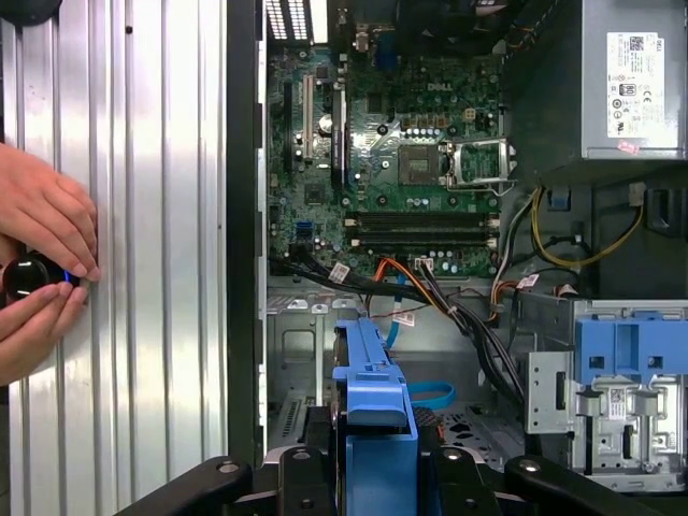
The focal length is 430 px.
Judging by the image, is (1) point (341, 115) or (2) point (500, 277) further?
(2) point (500, 277)

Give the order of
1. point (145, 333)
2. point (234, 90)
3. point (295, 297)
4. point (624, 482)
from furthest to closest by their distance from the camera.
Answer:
point (145, 333) → point (295, 297) → point (624, 482) → point (234, 90)

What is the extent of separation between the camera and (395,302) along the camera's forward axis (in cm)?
41.0

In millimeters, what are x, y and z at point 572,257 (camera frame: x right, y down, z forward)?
(252, -6, 463)

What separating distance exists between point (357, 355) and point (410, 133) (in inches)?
12.71

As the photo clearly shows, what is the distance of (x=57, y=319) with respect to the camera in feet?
1.405

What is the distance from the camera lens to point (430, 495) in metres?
0.112

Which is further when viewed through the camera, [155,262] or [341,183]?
[155,262]

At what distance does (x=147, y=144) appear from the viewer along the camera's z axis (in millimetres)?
467

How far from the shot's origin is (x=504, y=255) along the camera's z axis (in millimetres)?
450

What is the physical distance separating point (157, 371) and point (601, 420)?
425 mm

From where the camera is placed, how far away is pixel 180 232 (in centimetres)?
46.9

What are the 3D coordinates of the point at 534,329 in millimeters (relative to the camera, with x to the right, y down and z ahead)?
(169, 58, 372)

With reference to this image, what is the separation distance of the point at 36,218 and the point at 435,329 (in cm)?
42.7

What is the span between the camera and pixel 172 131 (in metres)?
0.468

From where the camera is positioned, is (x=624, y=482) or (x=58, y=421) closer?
(x=624, y=482)

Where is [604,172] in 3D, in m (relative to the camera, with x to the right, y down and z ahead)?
(0.227, -0.078, 0.364)

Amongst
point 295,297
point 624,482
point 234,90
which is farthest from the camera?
point 295,297

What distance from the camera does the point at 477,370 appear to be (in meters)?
0.474

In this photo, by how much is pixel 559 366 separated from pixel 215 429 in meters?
0.357

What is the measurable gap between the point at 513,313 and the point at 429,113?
22.3 cm

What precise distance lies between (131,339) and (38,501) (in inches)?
8.14

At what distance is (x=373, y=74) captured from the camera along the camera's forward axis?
450mm
